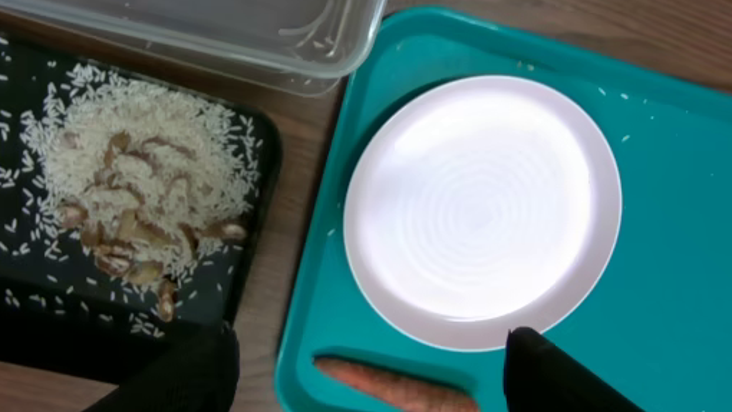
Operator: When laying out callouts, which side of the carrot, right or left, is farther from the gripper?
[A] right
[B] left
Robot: A
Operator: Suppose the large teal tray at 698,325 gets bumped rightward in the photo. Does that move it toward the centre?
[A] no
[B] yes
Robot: A
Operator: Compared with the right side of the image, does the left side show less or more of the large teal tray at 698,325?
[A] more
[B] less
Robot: B
